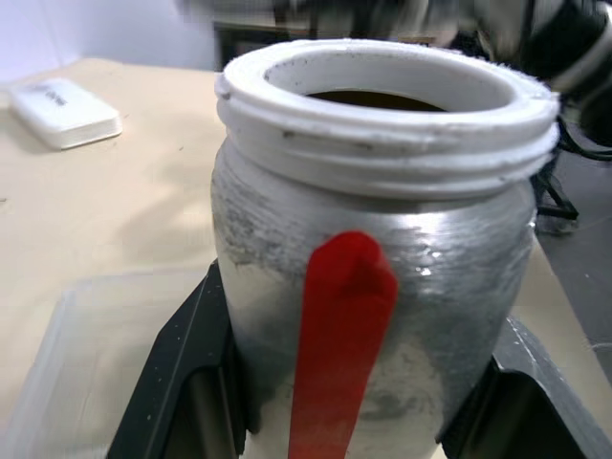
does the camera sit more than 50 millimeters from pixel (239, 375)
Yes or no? yes
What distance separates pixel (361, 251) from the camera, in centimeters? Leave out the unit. 5.1
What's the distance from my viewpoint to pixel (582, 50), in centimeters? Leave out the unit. 24.7
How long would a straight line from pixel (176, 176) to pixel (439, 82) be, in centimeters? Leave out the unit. 31.3
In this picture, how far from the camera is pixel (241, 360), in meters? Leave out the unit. 0.063
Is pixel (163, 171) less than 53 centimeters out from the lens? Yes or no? yes
